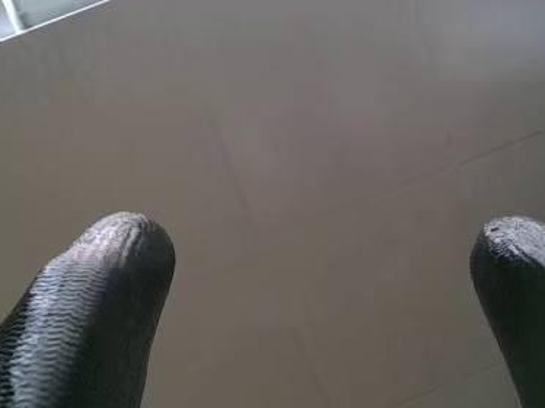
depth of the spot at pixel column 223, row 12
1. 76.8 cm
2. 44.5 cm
2. 44.5 cm
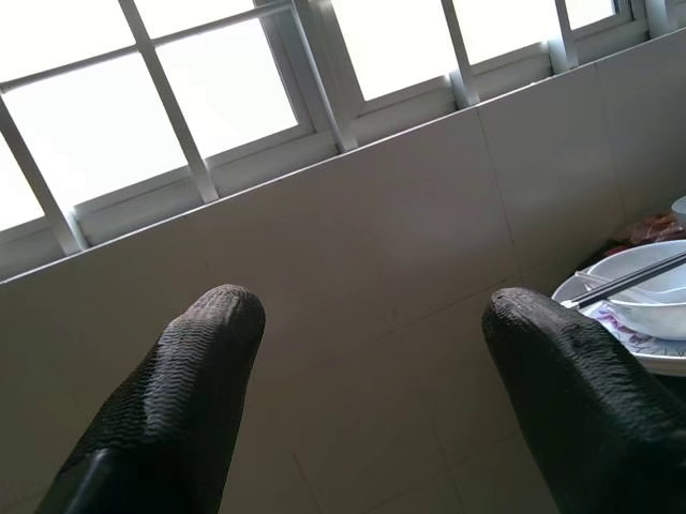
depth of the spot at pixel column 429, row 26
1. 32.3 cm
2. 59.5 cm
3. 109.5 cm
2. 59.5 cm
